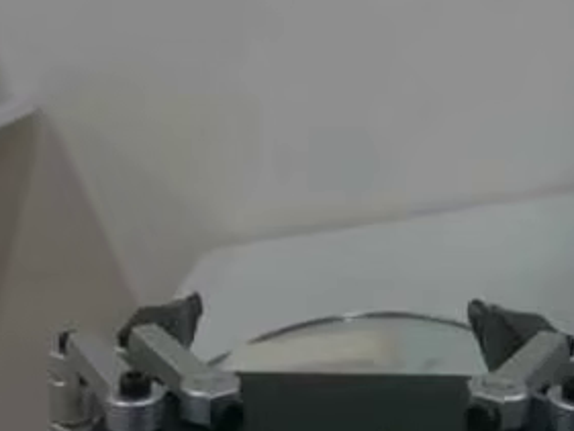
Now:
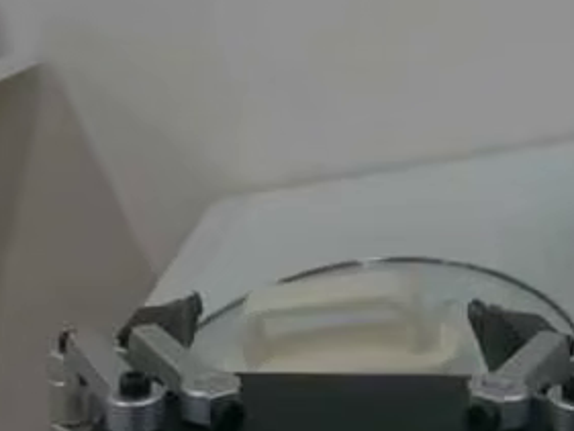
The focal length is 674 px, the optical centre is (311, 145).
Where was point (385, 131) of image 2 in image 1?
[376, 182]
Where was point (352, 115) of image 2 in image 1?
[344, 165]
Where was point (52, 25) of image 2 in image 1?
[49, 74]
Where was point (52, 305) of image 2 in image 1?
[43, 352]
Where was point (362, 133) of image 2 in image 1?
[354, 183]
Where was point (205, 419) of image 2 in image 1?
on the gripper
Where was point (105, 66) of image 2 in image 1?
[100, 114]
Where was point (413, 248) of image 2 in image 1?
[401, 303]
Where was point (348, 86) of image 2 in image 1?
[340, 137]
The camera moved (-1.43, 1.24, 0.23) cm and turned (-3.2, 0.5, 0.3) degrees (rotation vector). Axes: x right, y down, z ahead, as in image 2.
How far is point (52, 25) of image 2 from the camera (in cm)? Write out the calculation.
In image 1: (49, 74)
Lens distortion: small
Without the rotation = (49, 74) rotated by (3.2, -0.5, -0.3) degrees = (40, 37)
Shift in x = 40 − 52 = -12 px
Pixels from centre = 40 − 311 = -271 px
Depth = (focal length × move right − pixels from centre × move ahead) / shift = (674 × (-1.43) − (-271) × 0.23) / (-12) = (-963.82 − (-62.33)) / (-12) = -901.49 / (-12) = 75.1 cm
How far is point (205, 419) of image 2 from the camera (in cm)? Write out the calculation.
In image 1: it moves with the camera, so can't triangulate
Depth by eye ≈ 14.3 cm
